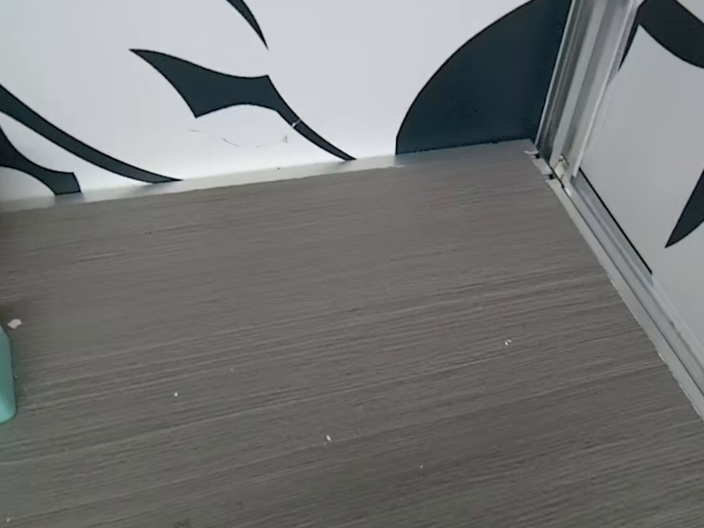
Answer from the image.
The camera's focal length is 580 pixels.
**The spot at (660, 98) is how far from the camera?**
Its depth is about 0.436 meters.

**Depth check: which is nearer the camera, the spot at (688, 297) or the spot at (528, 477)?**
The spot at (528, 477) is in front.

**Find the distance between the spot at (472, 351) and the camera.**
That's 0.356 meters.

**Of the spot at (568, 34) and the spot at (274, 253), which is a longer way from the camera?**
The spot at (568, 34).

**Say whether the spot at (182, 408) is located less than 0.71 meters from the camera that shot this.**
yes

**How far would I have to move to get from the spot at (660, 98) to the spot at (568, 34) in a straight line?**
Roughly 0.100 meters.

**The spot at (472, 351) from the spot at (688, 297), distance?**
That's roughly 0.191 meters.

